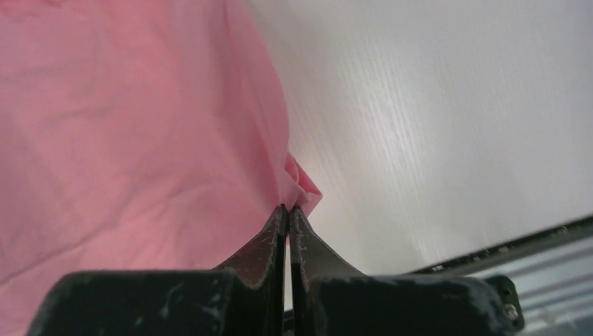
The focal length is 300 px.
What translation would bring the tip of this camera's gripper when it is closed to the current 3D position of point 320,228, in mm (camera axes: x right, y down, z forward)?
(28, 38, 152)

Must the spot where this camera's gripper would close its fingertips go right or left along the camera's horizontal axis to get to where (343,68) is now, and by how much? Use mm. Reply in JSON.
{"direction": "right", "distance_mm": 43}

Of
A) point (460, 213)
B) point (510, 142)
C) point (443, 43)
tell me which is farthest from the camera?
point (460, 213)

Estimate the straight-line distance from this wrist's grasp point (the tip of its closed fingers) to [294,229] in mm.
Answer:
41

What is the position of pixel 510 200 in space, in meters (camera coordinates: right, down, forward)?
(0.203, 0.029, 0.285)

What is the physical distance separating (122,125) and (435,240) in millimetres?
320

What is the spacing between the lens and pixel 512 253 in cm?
30.0

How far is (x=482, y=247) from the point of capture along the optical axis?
301mm

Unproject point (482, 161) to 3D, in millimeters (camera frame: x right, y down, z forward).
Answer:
(171, -8, 275)

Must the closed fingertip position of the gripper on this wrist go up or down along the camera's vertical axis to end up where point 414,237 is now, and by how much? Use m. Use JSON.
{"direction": "down", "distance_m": 0.047}

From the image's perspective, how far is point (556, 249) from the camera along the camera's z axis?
29.7cm

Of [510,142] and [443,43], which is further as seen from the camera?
[510,142]

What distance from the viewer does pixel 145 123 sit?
27.6 centimetres

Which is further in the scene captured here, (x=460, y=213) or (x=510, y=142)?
(x=460, y=213)

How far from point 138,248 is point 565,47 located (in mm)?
433

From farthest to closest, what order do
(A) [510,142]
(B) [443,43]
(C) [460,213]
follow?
(C) [460,213]
(A) [510,142]
(B) [443,43]

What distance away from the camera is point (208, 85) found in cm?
25.9

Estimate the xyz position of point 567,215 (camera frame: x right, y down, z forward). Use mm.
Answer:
(261, 44, 288)

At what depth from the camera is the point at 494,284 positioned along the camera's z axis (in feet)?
0.990

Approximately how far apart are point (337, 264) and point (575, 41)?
30.0cm

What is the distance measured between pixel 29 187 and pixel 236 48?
0.252m

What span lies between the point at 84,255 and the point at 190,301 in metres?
0.368

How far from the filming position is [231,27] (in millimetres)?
243

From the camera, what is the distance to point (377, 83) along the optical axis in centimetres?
25.9

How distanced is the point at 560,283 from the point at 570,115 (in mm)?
174

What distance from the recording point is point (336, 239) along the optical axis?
0.304m

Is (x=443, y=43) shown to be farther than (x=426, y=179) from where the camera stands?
No
